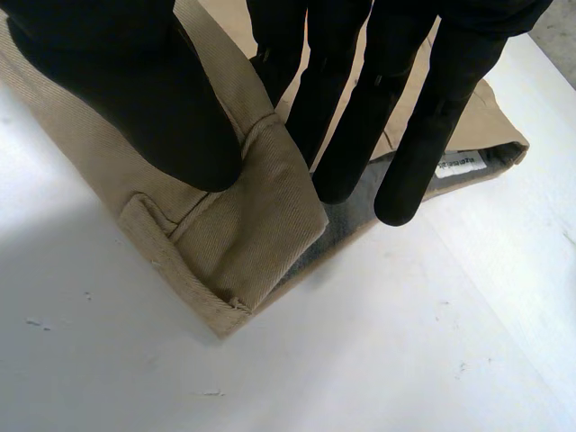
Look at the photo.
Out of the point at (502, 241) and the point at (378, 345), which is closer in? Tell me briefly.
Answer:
The point at (378, 345), it seems.
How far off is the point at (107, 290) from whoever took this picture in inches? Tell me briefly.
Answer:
4.9 inches or so.
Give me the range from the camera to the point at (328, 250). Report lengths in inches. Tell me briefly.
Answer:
The camera is 7.0 inches from the point at (328, 250).
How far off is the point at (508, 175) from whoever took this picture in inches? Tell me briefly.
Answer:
That's 12.2 inches.
